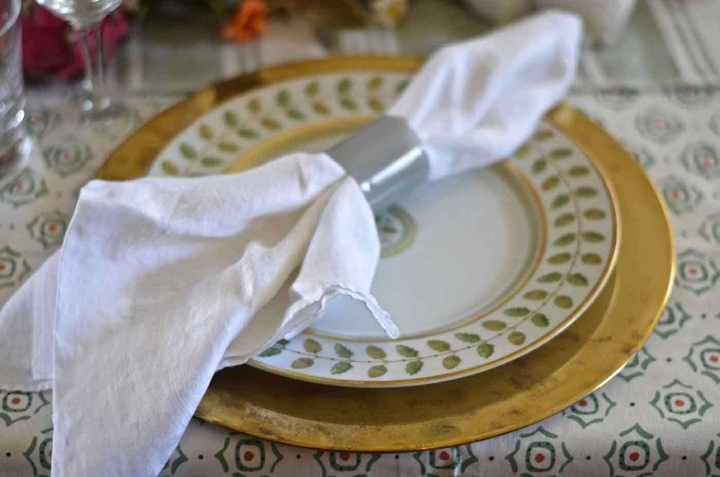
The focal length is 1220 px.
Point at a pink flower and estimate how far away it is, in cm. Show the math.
Position in the image: (63, 43)
Endpoints: (22, 50), (127, 34)
Span in the image = sqrt((127 - 22)^2 + (50 - 34)^2) = 106 px
Actual span ≈ 7.0 cm
Distance from the camera = focal length * actual span / span in the image = 1220 * 7.0 / 106 = 80.6 cm
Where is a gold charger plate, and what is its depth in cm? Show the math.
Position in the image: (470, 394)
Endpoints: (99, 174), (656, 320)
Span in the image = sqrt((656 - 99)^2 + (320 - 174)^2) = 576 px
Actual span ≈ 29.4 cm
Distance from the camera = focal length * actual span / span in the image = 1220 * 29.4 / 576 = 62.3 cm
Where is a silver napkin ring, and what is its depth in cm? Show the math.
Position in the image: (383, 160)
Endpoints: (351, 136), (417, 185)
Span in the image = sqrt((417 - 351)^2 + (185 - 136)^2) = 82 px
Actual span ≈ 4.7 cm
Distance from the camera = focal length * actual span / span in the image = 1220 * 4.7 / 82 = 69.9 cm
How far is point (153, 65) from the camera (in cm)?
84.9
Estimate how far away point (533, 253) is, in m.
0.69
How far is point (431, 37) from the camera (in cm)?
89.4
